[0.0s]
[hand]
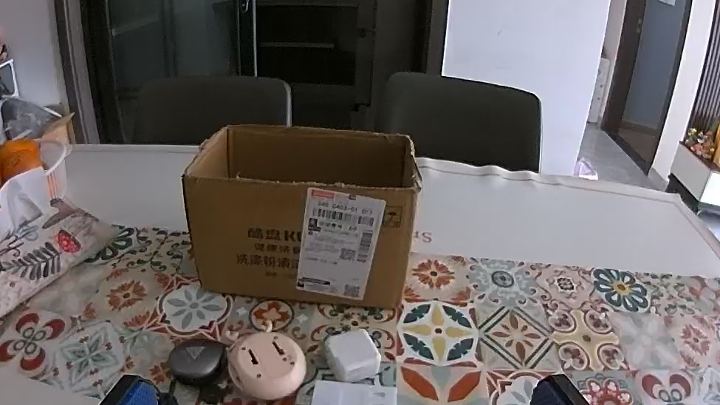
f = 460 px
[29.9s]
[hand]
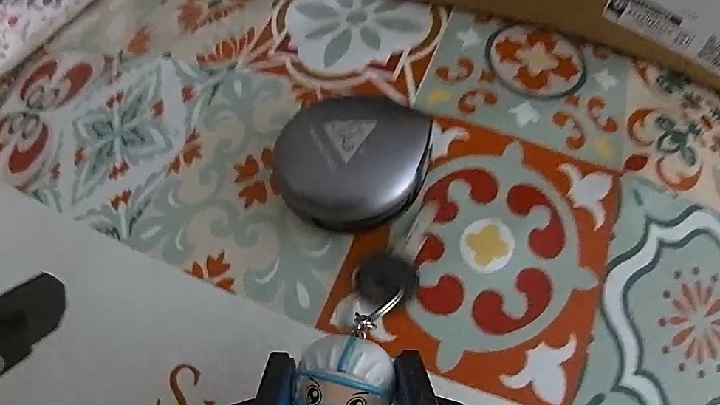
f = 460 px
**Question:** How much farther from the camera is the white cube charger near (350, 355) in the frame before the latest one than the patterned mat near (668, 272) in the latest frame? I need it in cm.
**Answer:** 27.9 cm

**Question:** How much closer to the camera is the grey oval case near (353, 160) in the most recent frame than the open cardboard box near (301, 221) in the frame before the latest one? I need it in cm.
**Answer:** 30.1 cm

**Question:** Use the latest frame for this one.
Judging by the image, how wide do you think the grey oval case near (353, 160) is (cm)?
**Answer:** 5.5 cm

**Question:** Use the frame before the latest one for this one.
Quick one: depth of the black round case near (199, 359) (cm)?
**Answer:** 41.1 cm

